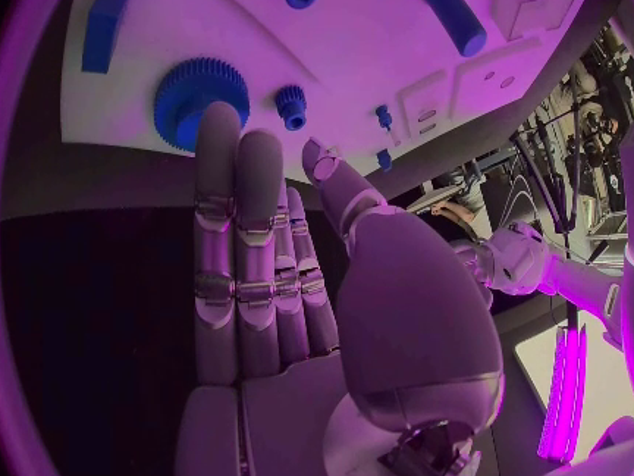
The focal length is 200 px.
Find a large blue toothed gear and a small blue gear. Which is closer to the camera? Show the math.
Large blue toothed gear: pixel (194, 103), depth ~ 7.8 cm
Small blue gear: pixel (289, 106), depth ~ 12.1 cm
Depths: 7.8 < 12.1
Answer: large blue toothed gear
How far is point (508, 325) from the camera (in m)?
1.867
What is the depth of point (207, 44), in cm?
6.9
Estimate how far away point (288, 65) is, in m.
0.105
